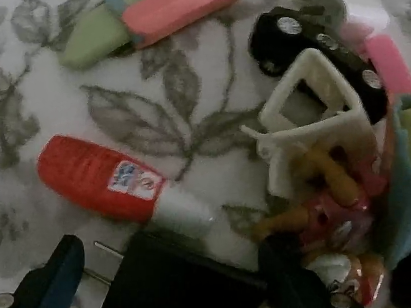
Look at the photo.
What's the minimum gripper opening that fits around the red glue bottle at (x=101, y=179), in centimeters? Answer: 2.6
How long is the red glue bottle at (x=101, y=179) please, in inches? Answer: 3.0
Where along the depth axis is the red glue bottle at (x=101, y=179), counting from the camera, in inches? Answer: 4.6
